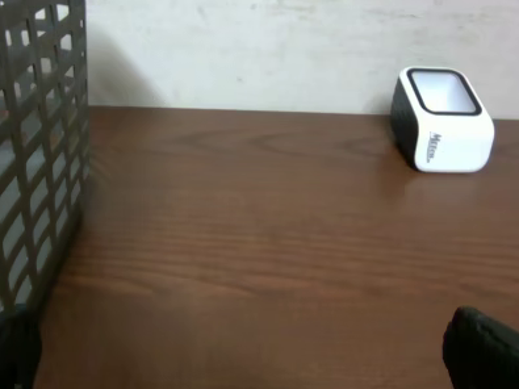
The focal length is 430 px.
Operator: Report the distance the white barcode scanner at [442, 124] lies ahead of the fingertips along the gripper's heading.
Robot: Around 37.6 centimetres.
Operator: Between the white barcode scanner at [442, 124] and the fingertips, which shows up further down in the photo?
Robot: The fingertips.
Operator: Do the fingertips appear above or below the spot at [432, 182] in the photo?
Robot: Below.
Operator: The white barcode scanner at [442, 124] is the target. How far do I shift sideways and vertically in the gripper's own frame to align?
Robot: Right: 22.2 centimetres, then down: 7.9 centimetres.
